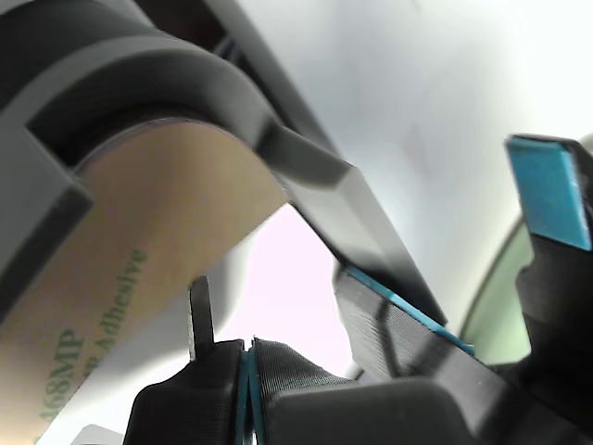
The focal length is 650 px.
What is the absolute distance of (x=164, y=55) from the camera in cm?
10.1

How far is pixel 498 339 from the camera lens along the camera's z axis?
543 millimetres

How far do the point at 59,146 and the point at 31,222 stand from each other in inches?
0.90

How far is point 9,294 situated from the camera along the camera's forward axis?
2.98 inches

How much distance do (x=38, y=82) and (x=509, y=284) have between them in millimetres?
503

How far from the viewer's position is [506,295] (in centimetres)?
54.0

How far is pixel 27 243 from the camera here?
0.075 m

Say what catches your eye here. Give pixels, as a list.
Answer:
- protective film (139,279)

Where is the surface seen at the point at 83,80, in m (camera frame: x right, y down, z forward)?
(-0.035, -0.025, 0.093)

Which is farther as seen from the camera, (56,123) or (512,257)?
(512,257)

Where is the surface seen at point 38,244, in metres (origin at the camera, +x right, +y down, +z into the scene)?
(-0.035, 0.001, 0.076)

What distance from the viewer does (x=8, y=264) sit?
75 mm

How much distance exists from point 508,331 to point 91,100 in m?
0.507

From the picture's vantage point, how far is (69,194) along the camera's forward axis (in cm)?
7.7

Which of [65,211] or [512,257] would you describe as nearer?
[65,211]

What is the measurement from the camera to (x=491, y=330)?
21.36 inches
